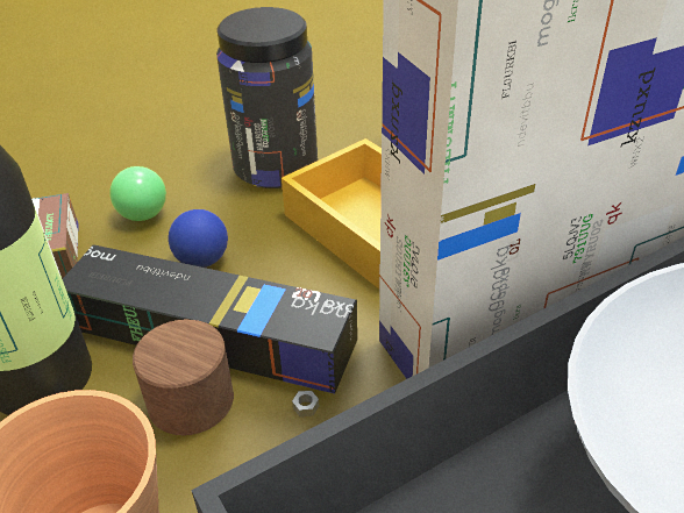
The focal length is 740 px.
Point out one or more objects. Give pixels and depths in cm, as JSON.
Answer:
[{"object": "nut", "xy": [305, 398], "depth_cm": 41.9}, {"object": "jar", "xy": [268, 93], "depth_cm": 51.8}, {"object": "box", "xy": [229, 304], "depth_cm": 43.1}, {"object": "ball", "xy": [137, 193], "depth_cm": 52.4}]

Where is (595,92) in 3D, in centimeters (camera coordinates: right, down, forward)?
(11.1, -7.2, 32.5)

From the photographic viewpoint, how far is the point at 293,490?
32.2 centimetres

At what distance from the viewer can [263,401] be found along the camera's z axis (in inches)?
16.60

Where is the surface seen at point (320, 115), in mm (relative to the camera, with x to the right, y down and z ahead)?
(-19, -126, 661)

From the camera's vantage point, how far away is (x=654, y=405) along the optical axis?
34.3 centimetres

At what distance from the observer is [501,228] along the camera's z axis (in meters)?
0.352

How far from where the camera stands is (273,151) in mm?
550

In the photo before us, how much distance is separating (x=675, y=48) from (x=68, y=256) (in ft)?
1.236

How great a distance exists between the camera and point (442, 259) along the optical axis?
346 mm

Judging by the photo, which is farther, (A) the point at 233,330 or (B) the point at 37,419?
(A) the point at 233,330

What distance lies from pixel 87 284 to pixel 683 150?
1.127 feet

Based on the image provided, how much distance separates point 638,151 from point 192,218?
27.5cm

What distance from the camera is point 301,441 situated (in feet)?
1.022

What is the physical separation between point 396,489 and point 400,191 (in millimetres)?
150

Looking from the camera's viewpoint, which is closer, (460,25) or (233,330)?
(460,25)

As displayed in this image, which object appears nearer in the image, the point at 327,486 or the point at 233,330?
the point at 327,486

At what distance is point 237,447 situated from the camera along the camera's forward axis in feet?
1.309
